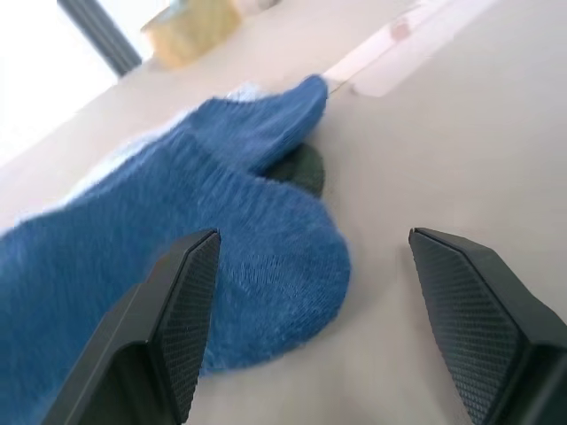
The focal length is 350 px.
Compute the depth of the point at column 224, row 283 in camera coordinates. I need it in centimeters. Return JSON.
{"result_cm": 11.3}

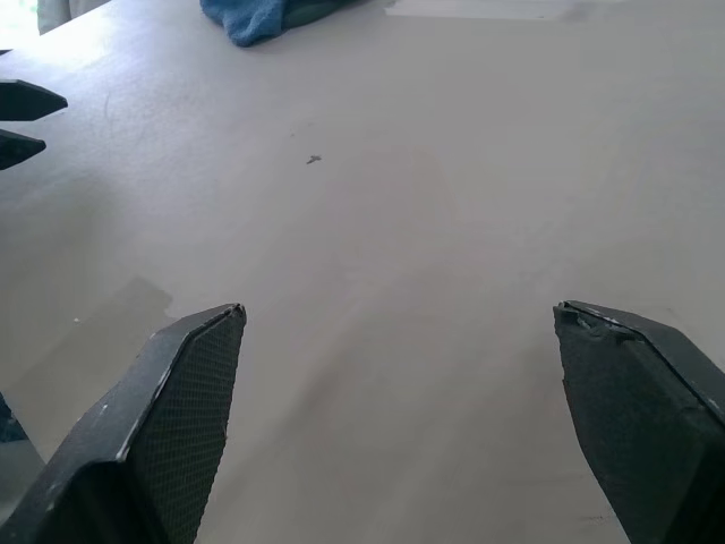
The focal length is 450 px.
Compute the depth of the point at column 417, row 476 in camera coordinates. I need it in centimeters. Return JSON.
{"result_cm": 10.7}

